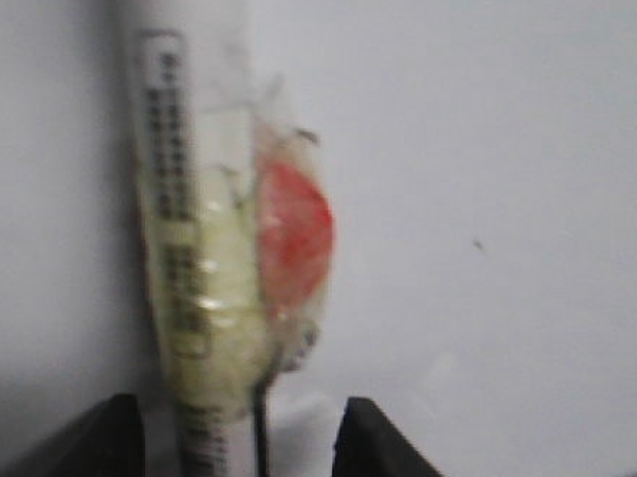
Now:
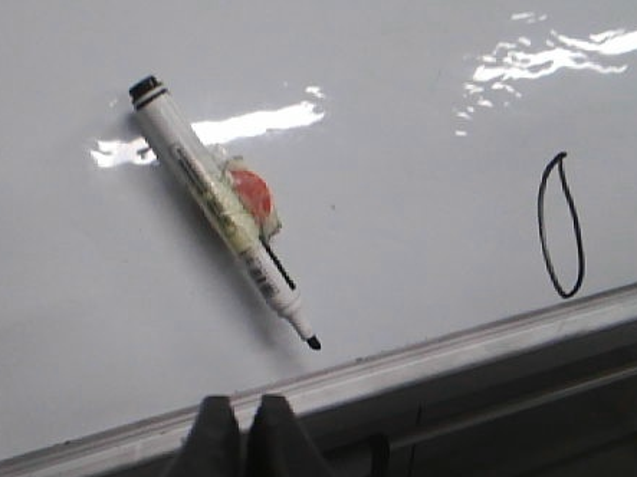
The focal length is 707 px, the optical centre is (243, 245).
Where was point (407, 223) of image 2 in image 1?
[622, 280]
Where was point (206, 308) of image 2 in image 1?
hidden
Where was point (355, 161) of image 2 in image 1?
[543, 140]
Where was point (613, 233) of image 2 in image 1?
out of view
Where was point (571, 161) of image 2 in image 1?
out of view
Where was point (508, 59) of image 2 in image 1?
out of view
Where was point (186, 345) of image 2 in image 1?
out of view
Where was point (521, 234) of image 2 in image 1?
out of view
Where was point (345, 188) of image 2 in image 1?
[505, 206]
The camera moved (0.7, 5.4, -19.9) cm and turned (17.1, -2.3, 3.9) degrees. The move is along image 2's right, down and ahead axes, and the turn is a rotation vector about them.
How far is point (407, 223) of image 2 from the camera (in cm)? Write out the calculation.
In image 1: (622, 280)
Lens distortion: small
With the camera's turn undone = (622, 280) rotated by (-17.1, 2.3, -3.9) degrees = (692, 475)
Parallax in x = 692 - 407 = 285 px
Pixels from centre = 692 - 243 = 449 px
Depth = (focal length * move right - pixels from centre * move ahead) / parallax = (707 * 0.7 - 449 * (-19.9)) / 285 = (494.9 - (-8935.1)) / 285 = 9430 / 285 = 33.1 cm
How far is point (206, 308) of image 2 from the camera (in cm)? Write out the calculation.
In image 1: hidden, so can't triangulate
Estimated depth ~ 31.5 cm
